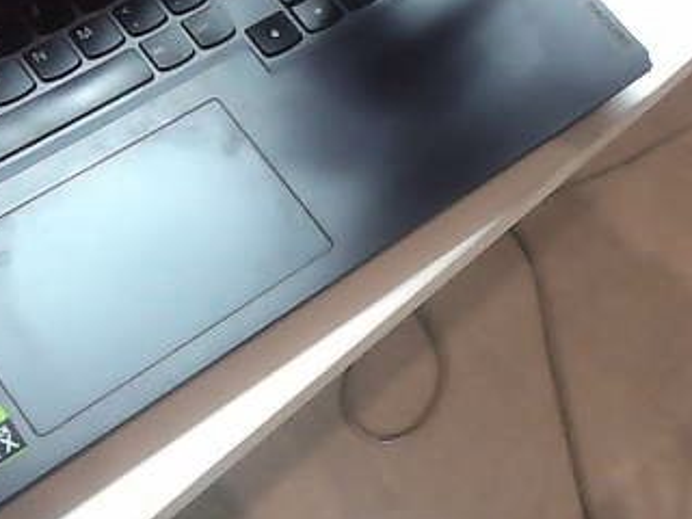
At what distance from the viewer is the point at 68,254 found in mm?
346

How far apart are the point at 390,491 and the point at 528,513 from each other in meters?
0.16

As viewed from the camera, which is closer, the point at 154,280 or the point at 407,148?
the point at 154,280

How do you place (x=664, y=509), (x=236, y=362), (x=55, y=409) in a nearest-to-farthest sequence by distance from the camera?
1. (x=55, y=409)
2. (x=236, y=362)
3. (x=664, y=509)

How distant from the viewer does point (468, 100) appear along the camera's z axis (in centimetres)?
38.9

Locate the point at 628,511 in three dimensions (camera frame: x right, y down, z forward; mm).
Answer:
(318, 284, 1094)

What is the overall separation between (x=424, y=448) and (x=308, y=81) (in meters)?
0.78

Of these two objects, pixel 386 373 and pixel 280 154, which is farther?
pixel 386 373

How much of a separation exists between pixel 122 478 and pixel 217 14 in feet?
0.60

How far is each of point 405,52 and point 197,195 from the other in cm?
10.4

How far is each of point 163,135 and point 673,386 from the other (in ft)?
3.07

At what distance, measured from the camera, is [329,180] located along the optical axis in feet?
1.21

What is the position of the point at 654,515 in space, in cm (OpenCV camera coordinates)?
(34.8, 29.0, 109.6)

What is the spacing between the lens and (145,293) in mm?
343

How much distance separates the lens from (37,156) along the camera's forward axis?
35.9 cm

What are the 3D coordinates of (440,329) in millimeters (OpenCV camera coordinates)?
(112, 84, 1165)

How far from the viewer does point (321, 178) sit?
1.207ft

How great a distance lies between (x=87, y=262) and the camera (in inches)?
13.60

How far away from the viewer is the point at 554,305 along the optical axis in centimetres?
118.9

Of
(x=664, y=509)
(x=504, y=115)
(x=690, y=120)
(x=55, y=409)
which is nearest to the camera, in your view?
(x=55, y=409)

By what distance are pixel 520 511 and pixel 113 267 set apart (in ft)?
2.74

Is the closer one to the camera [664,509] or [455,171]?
[455,171]

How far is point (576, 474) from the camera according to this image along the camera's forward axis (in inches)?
43.55
